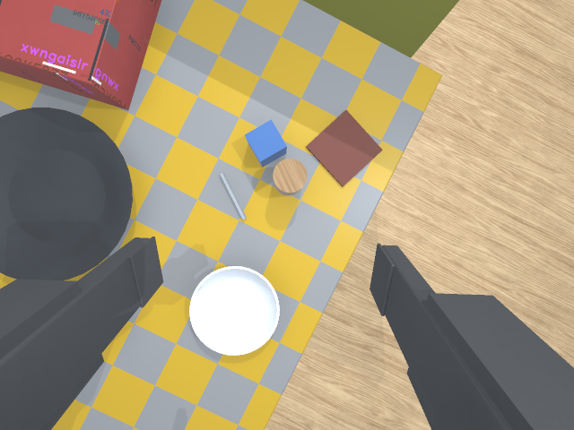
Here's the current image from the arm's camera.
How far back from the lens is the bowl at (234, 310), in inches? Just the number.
12.5
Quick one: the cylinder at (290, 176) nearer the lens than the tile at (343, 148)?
yes
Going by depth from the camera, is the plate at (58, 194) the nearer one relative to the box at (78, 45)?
no
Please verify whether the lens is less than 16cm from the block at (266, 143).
no
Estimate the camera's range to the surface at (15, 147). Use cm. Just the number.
30.2
